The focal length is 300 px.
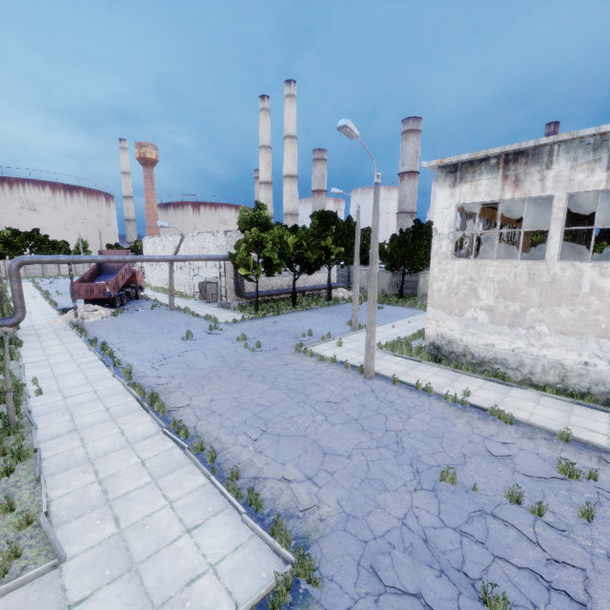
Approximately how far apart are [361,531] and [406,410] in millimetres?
5576

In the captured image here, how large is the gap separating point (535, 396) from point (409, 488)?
8312 millimetres

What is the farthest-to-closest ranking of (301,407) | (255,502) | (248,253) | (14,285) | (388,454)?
(248,253)
(14,285)
(301,407)
(388,454)
(255,502)

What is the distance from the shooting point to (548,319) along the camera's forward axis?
496 inches

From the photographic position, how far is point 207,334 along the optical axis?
2148cm

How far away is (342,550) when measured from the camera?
19.5 ft

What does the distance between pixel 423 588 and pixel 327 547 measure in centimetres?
177

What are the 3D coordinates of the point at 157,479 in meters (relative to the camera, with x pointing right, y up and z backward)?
(-3.75, -4.45, -7.76)

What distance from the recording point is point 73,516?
21.9 feet

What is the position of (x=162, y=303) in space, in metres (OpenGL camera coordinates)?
(-15.18, 0.15, -32.50)

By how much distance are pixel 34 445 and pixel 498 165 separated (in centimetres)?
1963

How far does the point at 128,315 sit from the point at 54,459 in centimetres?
2157

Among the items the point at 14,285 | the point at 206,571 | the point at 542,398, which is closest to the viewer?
the point at 206,571

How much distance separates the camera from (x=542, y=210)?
87.2 feet

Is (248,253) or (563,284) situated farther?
(248,253)

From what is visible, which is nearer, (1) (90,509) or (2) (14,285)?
(1) (90,509)

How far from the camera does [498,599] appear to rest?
4.89 metres

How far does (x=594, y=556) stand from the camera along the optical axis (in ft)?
19.2

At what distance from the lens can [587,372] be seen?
11914 mm

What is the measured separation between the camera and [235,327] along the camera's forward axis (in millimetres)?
23406

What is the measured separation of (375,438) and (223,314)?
70.6 ft

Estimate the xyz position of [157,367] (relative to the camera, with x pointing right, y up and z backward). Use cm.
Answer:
(-732, -310, -1516)
